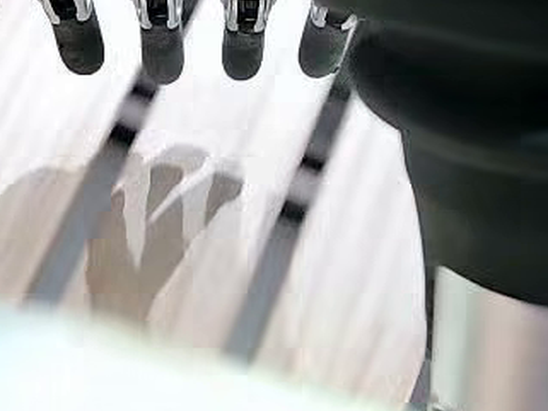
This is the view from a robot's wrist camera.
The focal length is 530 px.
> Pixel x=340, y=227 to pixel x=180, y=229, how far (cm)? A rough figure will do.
7 centimetres.
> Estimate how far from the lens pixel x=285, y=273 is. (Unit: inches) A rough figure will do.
9 inches.
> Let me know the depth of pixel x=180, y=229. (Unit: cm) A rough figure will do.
21 centimetres.
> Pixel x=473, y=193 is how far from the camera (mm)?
67 millimetres.
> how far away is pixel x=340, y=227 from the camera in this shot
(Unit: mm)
232 millimetres.
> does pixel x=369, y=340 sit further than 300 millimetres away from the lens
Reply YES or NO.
NO.
